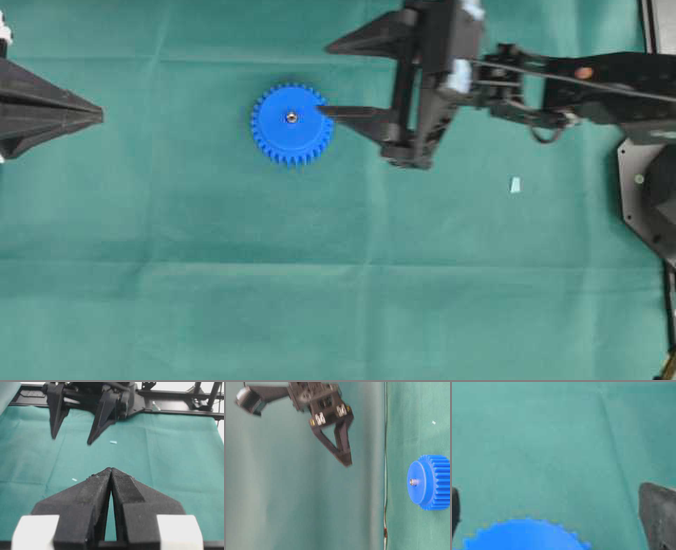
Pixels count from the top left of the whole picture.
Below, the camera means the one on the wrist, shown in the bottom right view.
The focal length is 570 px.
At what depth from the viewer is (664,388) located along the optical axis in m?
0.416

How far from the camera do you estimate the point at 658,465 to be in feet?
1.224

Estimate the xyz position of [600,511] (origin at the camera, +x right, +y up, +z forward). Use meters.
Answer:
(0.022, -0.028, 0.350)

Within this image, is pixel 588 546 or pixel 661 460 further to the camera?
pixel 661 460

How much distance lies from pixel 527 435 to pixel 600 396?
0.208ft

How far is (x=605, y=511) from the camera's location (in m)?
0.350

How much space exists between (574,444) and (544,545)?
0.110 metres

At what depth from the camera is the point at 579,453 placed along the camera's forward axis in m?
0.376

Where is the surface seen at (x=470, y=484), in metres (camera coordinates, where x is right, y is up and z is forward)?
(-0.059, -0.012, 0.357)

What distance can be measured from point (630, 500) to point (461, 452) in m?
0.114

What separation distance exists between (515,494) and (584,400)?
9.3cm

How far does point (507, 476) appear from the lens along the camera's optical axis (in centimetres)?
36.2

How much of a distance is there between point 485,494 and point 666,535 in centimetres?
23.8

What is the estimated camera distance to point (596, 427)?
1.280 feet

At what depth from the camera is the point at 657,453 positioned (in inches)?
14.93

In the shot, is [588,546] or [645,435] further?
[645,435]

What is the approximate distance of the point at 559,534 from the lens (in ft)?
0.952

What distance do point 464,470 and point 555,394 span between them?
91mm

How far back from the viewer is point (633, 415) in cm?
39.8

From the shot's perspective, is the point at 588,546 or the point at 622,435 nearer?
the point at 588,546

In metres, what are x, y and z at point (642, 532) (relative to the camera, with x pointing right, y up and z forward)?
(0.047, -0.040, 0.342)
